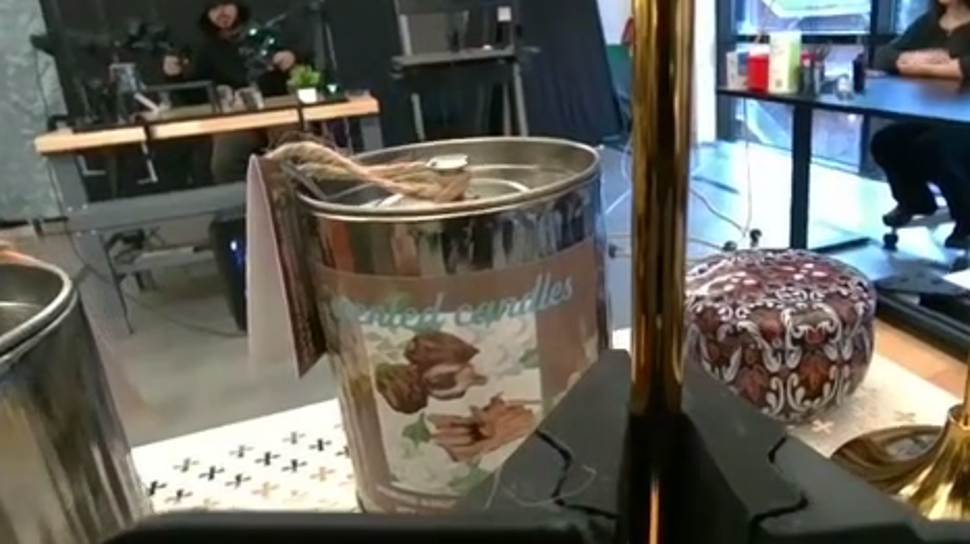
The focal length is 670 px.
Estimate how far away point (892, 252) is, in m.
2.93
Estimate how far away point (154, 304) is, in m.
3.01
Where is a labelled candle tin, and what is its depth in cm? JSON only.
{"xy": [455, 316], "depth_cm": 14.5}
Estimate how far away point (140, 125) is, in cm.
263.5
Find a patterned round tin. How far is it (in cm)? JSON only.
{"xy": [779, 331], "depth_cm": 19.1}
